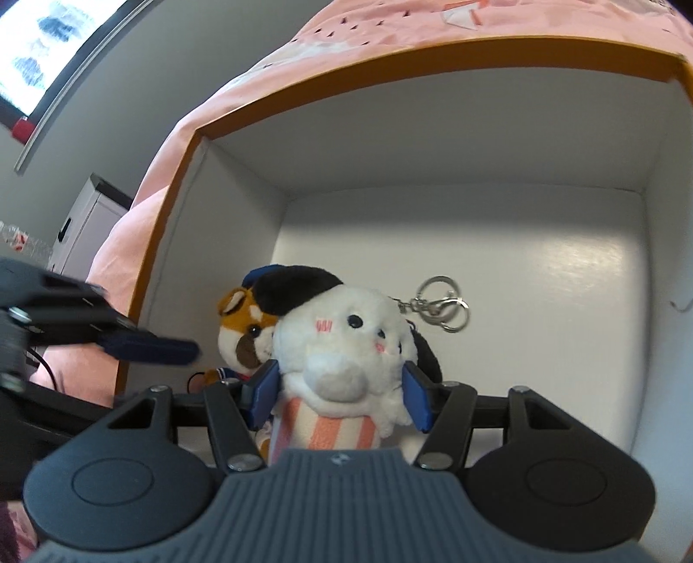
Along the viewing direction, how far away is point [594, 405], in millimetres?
130 millimetres
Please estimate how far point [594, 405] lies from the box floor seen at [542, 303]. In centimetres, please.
6.8 centimetres
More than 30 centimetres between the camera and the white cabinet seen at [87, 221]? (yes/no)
yes
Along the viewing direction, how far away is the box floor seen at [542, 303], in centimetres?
16.1 centimetres
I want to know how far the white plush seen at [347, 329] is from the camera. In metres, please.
0.129 metres
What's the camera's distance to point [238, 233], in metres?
0.245 metres
